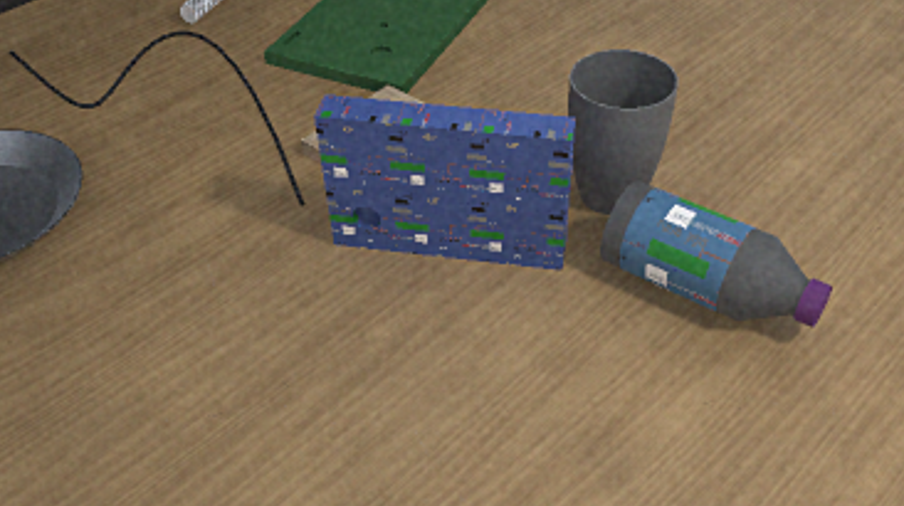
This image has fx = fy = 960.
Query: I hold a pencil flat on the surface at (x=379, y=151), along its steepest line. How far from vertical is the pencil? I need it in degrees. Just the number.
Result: 0
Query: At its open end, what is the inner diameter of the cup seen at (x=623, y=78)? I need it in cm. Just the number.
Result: 7.4
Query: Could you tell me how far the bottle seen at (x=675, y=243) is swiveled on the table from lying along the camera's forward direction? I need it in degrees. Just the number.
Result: 52
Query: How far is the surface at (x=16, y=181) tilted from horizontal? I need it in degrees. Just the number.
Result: 0
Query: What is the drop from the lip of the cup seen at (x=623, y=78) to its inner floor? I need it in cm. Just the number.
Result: 10.5
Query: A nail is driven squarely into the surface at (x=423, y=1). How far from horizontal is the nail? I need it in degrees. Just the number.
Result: 90
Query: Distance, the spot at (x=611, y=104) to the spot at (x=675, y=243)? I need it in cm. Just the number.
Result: 15.1
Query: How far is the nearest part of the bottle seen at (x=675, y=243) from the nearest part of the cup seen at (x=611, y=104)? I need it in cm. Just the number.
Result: 1.1
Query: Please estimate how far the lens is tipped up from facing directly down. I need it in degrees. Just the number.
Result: 46
